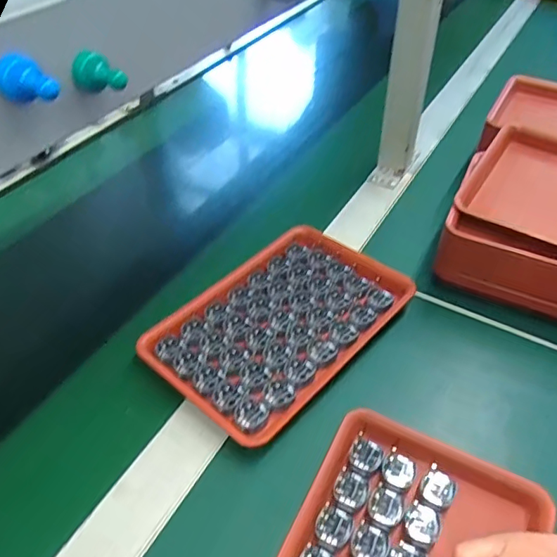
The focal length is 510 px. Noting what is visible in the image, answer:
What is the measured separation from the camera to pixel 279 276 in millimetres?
533

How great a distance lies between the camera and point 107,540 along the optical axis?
36.0cm

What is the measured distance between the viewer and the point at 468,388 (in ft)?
1.47

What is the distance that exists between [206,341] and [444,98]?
68.7 cm

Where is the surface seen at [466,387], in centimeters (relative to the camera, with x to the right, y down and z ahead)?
(16.6, 9.6, 44.9)

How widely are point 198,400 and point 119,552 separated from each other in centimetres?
11.9

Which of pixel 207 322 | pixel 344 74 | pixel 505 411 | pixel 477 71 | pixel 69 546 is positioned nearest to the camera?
pixel 69 546

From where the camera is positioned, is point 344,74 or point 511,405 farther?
point 344,74

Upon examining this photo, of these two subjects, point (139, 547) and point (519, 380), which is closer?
point (139, 547)

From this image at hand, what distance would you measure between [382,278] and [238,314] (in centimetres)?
15.1

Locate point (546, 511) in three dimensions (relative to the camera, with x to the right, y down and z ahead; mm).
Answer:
(192, 167, 365)

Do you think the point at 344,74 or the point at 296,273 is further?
the point at 344,74

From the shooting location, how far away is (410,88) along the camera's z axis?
1.949 ft

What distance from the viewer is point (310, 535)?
1.150 ft

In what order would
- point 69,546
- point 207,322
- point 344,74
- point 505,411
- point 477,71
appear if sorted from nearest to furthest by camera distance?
point 69,546
point 505,411
point 207,322
point 477,71
point 344,74

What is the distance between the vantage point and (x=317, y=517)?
1.176 ft

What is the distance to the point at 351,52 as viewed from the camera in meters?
1.47

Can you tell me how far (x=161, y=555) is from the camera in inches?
17.81

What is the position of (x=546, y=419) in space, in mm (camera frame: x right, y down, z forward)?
(224, 118, 426)

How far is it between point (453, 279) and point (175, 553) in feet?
1.21

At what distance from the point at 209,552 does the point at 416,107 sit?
0.54m

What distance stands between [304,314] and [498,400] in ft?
0.61

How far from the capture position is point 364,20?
1.32 meters
